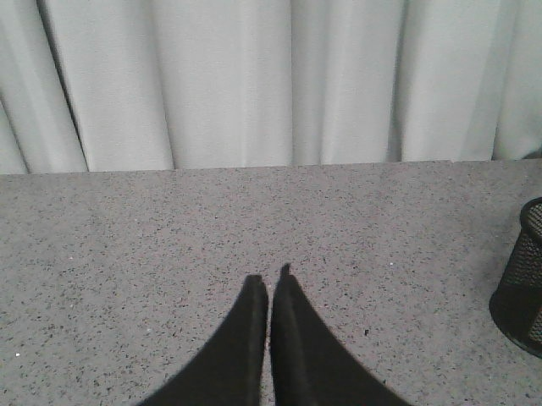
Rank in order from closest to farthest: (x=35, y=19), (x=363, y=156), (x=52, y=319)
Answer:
1. (x=52, y=319)
2. (x=35, y=19)
3. (x=363, y=156)

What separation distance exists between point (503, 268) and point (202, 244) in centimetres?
29.1

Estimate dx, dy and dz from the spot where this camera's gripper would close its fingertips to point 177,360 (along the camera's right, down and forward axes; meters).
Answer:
(-0.069, 0.096, 0.195)

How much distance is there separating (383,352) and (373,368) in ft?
0.056

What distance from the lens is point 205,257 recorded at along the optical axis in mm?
405

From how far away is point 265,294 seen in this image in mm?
98

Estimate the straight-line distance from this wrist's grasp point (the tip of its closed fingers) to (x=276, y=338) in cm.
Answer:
2.1

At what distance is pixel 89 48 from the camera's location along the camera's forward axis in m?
0.455

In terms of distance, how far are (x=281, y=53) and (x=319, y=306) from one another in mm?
285

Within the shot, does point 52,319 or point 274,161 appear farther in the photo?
point 274,161

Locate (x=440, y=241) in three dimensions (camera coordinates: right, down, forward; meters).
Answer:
(0.175, 0.057, 0.433)

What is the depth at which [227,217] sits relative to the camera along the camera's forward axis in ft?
1.507

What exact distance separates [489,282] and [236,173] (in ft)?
1.008

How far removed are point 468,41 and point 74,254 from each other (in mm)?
486

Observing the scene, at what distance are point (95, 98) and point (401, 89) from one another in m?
0.379

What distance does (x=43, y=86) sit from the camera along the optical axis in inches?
18.57

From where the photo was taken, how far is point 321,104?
53.6cm

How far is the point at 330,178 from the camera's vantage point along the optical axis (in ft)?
1.754

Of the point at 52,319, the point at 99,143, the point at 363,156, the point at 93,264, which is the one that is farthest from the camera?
the point at 363,156

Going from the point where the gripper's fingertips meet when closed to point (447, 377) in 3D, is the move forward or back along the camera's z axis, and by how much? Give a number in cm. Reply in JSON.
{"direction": "forward", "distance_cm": 18.7}

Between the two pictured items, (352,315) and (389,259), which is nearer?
(352,315)

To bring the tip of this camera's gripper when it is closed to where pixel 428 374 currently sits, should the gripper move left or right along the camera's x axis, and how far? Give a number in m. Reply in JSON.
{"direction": "right", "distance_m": 0.115}

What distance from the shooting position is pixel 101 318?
34.3 cm

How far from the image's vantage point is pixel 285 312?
90 mm

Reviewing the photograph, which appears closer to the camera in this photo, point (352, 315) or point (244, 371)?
point (244, 371)

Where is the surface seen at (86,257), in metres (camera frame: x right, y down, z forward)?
(-0.177, 0.068, 0.403)

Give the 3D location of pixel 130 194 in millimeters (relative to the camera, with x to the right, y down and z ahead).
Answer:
(-165, 10, 493)
